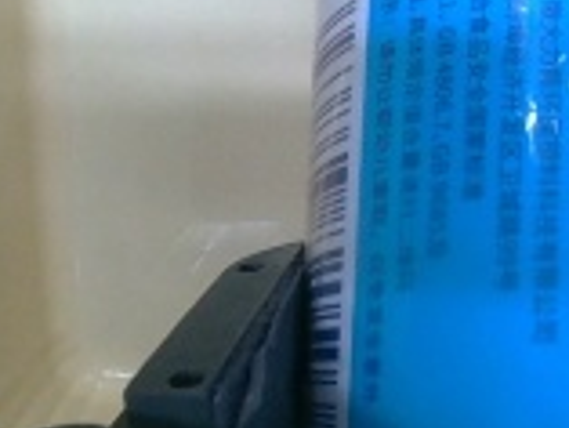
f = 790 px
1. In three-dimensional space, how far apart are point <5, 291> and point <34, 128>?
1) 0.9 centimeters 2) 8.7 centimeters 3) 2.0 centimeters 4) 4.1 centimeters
4)
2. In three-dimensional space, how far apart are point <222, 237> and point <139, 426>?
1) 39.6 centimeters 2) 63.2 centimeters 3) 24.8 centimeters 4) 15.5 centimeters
4)
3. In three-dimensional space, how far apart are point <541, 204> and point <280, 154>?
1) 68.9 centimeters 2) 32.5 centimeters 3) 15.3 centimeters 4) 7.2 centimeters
3)
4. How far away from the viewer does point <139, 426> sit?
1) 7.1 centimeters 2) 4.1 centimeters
1)
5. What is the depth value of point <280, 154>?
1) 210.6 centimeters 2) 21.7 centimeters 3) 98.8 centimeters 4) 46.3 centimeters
2)
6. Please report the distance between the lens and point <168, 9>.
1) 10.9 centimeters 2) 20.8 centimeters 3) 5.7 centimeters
2)
